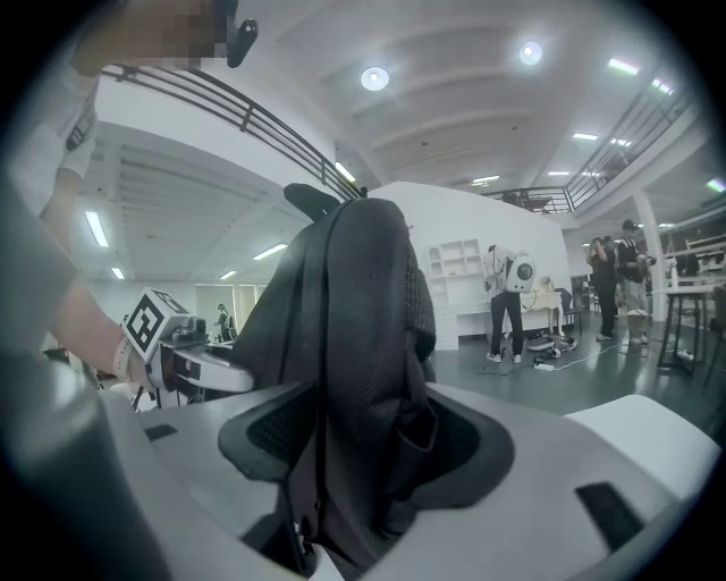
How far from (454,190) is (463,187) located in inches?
183.25

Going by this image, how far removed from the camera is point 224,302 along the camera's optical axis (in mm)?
5001

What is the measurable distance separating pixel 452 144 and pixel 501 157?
7.273 ft

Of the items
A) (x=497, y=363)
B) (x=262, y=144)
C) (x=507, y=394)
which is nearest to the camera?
(x=507, y=394)

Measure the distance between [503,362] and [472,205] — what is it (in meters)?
2.807

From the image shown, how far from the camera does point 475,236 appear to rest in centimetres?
276.0

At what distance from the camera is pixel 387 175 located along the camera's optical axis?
5564 millimetres

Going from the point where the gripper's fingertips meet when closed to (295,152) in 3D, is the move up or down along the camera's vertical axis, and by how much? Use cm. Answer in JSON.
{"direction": "up", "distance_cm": 195.9}

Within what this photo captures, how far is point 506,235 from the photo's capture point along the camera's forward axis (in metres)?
2.549

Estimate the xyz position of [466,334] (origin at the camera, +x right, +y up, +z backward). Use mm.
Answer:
(1985, -842, -2962)

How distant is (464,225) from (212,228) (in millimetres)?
4525

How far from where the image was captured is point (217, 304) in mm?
4777

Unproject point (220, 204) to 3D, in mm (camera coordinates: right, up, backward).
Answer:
(-1948, 1167, -1760)

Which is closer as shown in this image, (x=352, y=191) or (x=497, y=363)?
(x=497, y=363)

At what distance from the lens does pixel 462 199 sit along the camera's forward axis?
9.453 feet

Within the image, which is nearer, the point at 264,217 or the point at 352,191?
the point at 264,217

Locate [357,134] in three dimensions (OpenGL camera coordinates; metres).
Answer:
(-0.176, 4.316, -3.727)

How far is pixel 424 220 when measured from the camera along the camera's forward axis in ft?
10.332

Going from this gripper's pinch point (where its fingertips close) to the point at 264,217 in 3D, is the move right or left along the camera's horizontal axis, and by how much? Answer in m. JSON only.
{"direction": "left", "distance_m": 1.574}

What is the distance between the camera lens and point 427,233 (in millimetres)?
3120

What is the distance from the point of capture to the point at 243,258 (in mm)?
3909

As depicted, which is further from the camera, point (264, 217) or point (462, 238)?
point (462, 238)

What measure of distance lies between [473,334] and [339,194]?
11.825 ft

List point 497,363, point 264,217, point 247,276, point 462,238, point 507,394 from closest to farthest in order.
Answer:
point 507,394 → point 497,363 → point 264,217 → point 462,238 → point 247,276

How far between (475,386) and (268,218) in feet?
11.641

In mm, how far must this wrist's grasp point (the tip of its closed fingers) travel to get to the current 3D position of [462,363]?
2473

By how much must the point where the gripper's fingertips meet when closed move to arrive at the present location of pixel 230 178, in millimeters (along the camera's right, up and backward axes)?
(-1461, 1288, -1281)
